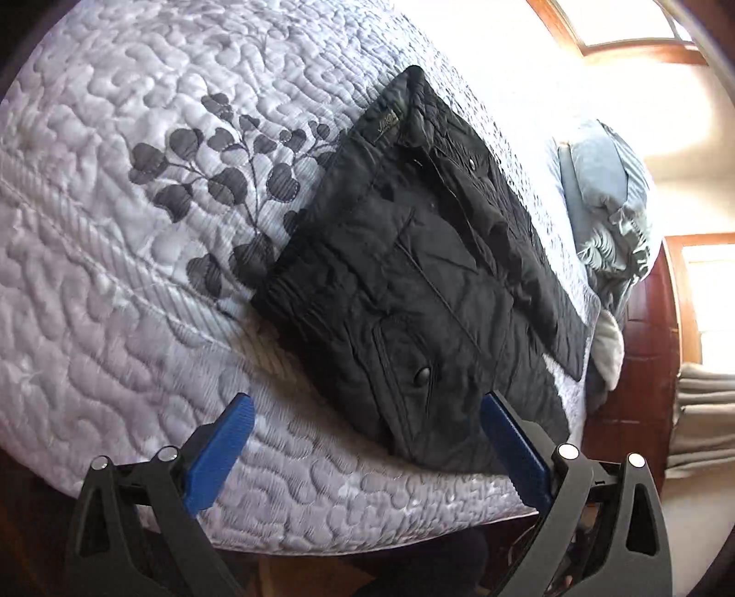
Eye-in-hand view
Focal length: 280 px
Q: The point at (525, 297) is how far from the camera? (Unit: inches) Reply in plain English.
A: Relative to the camera, the point at (525, 297) sits at a depth of 13.3in.
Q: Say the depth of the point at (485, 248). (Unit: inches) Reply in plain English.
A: The z-distance from the camera to the point at (485, 248) is 11.1in.
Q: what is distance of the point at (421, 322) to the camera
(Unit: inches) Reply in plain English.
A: The camera is separated from the point at (421, 322) by 7.9in.
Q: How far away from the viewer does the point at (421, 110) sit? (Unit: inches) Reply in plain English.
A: The photo places the point at (421, 110) at a depth of 9.2in.
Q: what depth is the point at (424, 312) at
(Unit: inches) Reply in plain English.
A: As far as I can tell, the point at (424, 312) is 8.0in from the camera.
